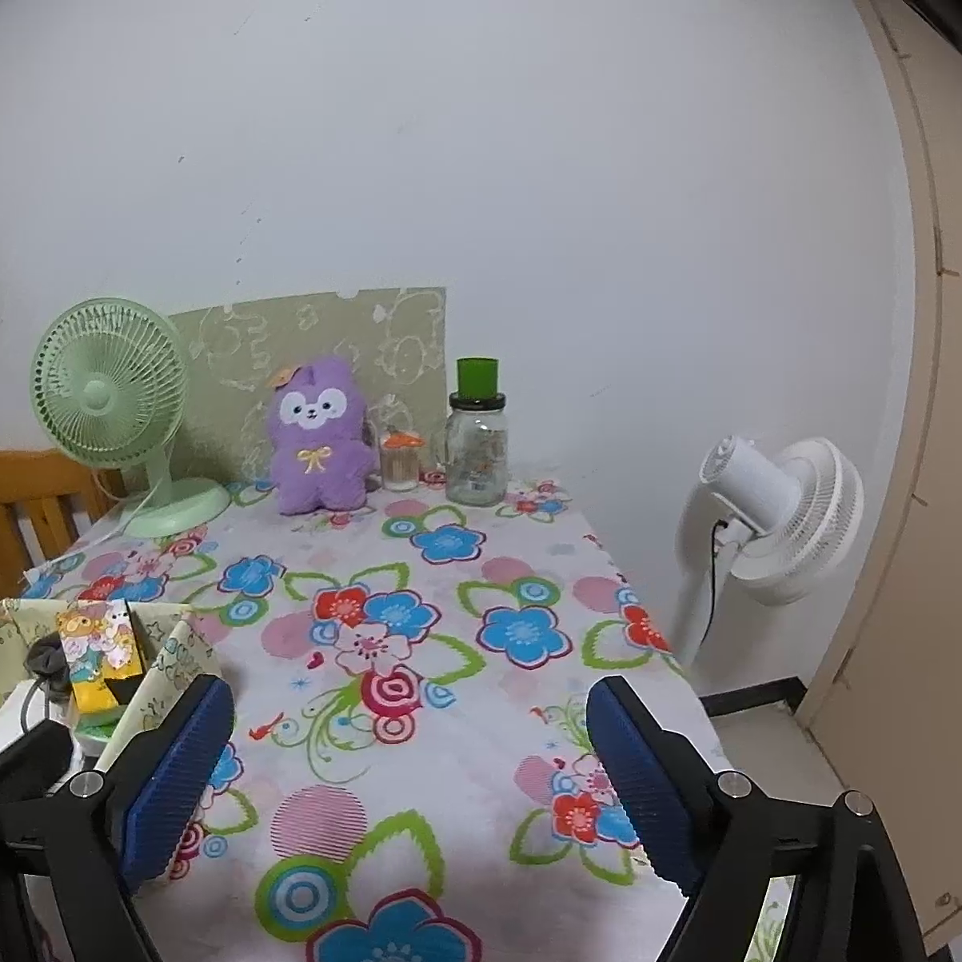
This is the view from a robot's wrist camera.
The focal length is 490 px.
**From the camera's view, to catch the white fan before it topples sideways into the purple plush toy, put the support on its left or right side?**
left

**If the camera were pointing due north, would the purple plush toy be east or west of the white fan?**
west

